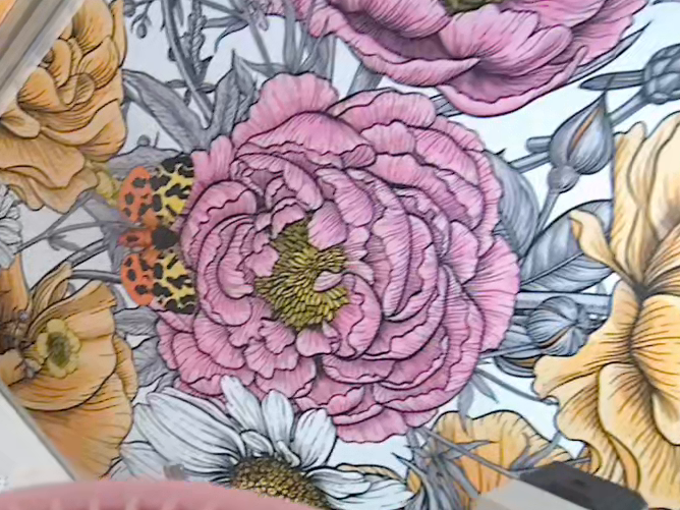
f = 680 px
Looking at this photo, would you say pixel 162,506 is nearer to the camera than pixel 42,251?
yes
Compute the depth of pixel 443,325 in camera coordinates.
That's 717 millimeters.
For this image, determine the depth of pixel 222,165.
That's 710 millimeters.
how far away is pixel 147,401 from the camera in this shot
743 millimeters, roughly.
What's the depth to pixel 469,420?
It's 726 millimeters away.
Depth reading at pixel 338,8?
Close to 688 millimeters.
